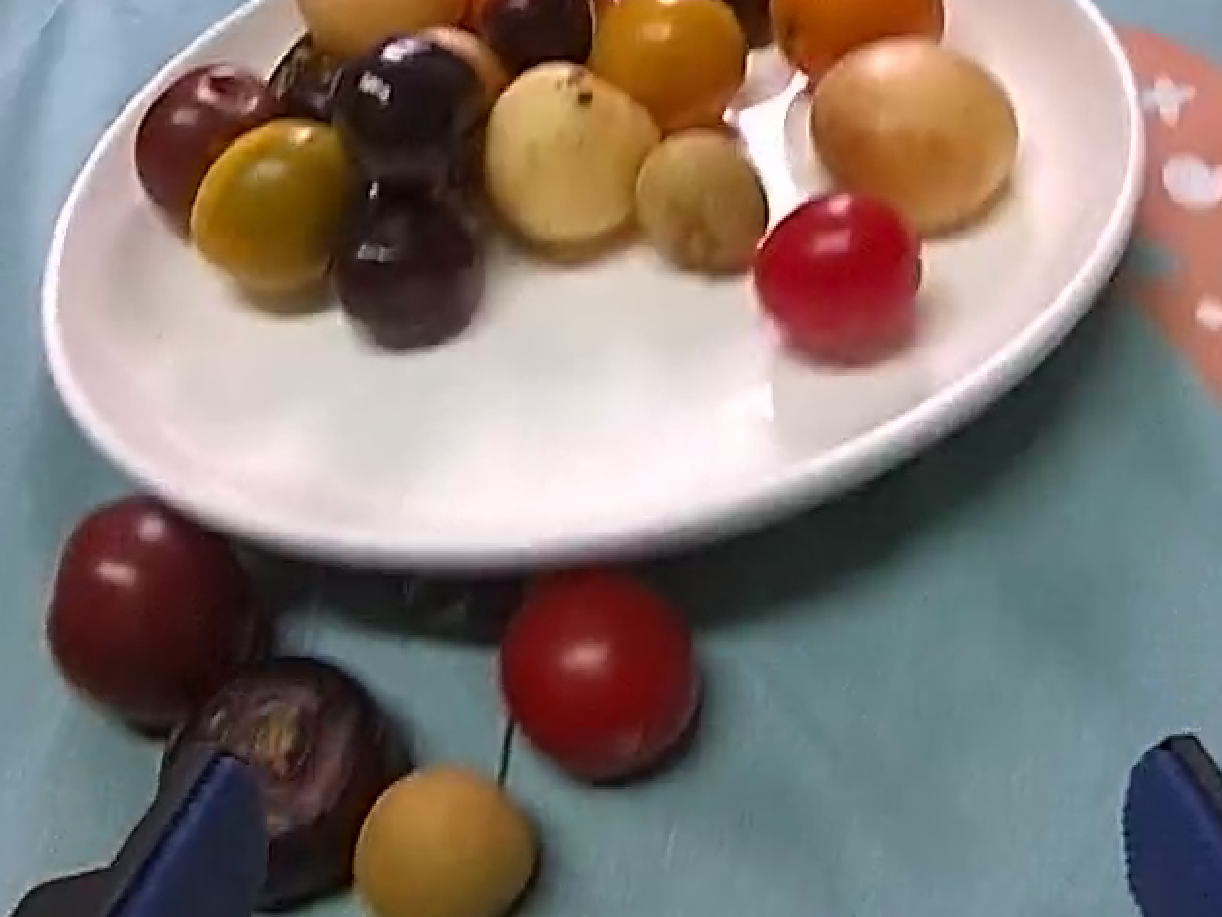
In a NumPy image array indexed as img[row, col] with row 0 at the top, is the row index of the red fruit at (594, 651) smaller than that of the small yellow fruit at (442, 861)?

yes

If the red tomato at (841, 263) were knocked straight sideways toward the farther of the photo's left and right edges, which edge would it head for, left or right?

left

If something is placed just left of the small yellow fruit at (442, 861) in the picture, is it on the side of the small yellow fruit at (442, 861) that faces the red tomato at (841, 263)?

no

